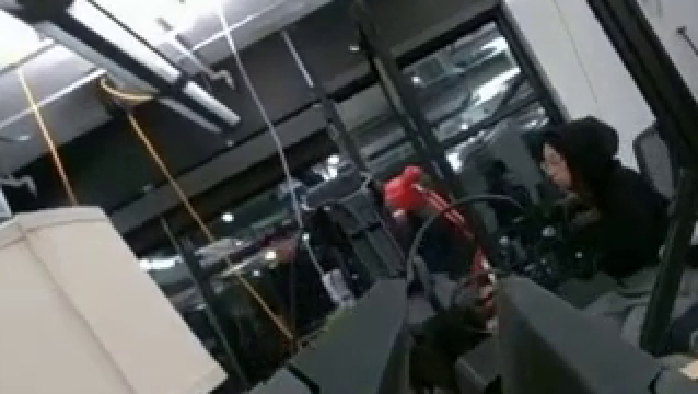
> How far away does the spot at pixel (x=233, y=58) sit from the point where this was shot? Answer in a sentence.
It's roughly 15.9 feet from the lens.
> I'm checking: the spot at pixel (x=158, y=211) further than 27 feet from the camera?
no
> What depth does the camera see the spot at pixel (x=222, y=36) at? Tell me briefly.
15.1 feet, roughly.
